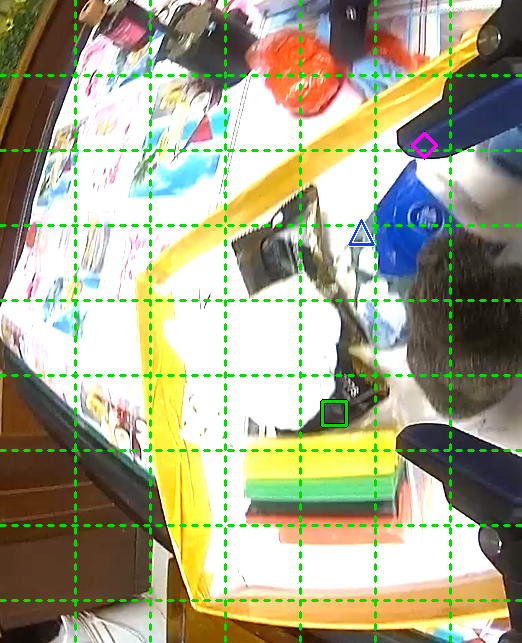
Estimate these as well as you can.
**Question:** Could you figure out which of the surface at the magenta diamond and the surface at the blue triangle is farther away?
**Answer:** That's the surface at the blue triangle.

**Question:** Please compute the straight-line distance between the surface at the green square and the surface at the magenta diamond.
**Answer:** Looks like 5.1 inches.

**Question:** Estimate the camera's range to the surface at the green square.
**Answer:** It's 7.5 inches away.

